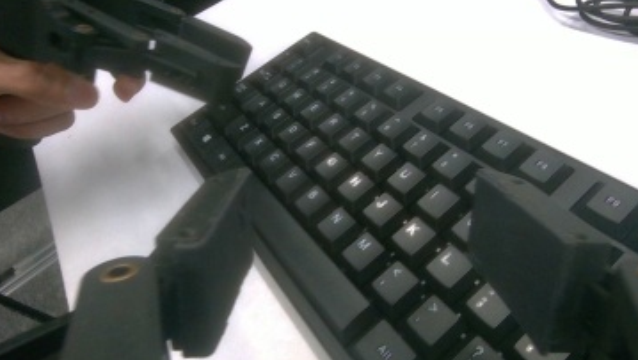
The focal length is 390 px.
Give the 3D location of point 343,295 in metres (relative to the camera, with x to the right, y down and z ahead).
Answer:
(0.010, 0.045, 0.152)

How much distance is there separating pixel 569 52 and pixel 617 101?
0.049 m

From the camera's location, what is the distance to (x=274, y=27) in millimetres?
352

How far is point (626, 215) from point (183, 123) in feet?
0.798

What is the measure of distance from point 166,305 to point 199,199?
0.93 inches

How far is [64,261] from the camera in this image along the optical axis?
0.233 meters

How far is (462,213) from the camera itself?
0.161 metres

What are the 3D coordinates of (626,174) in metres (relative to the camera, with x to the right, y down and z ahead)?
(0.139, -0.002, 0.171)

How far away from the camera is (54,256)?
115.1cm

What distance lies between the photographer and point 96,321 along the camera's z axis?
5.6 centimetres

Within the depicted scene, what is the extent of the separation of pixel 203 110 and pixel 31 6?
116 millimetres

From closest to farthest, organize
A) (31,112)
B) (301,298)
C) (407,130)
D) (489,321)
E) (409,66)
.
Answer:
1. (489,321)
2. (301,298)
3. (407,130)
4. (31,112)
5. (409,66)

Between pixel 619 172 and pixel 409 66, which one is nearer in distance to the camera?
pixel 619 172

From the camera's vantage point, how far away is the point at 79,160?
11.68 inches

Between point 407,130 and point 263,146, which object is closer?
point 407,130

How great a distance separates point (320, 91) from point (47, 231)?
1329 mm

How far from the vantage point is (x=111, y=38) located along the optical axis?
0.170m

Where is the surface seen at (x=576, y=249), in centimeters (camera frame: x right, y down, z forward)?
(4.4, 1.2, 6.6)

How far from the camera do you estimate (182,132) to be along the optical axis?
257mm

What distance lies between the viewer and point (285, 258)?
0.171 meters

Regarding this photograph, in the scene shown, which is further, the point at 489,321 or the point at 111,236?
the point at 111,236

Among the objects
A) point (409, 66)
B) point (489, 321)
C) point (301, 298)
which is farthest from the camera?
point (409, 66)

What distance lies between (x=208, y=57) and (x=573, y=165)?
17.1cm
